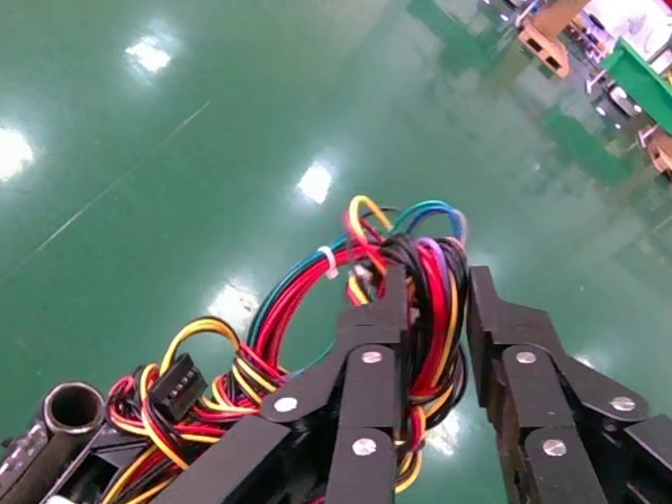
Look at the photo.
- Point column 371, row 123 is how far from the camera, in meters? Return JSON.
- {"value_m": 2.576}
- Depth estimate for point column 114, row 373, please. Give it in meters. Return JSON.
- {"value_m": 1.326}
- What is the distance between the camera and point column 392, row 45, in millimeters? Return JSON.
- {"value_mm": 3217}
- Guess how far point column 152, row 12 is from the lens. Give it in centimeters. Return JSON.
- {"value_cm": 217.0}
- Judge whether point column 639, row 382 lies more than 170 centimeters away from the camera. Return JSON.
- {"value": true}
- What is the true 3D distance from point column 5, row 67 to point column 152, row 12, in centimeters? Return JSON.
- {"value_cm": 65.6}
